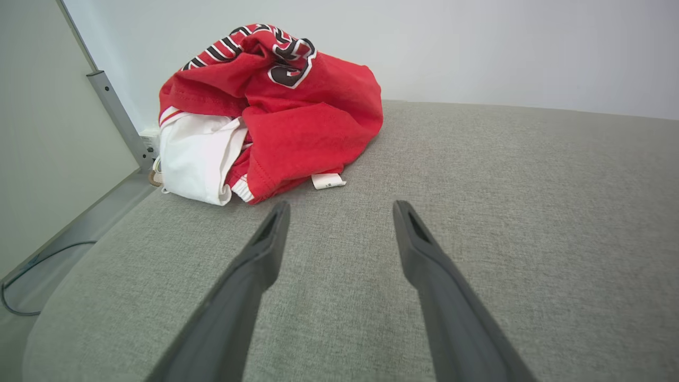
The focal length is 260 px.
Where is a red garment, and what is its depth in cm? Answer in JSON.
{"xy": [303, 94], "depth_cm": 22.5}
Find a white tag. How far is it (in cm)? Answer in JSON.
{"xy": [326, 181], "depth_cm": 22.8}
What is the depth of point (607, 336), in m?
0.133
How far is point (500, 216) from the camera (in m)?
0.193
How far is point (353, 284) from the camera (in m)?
0.170
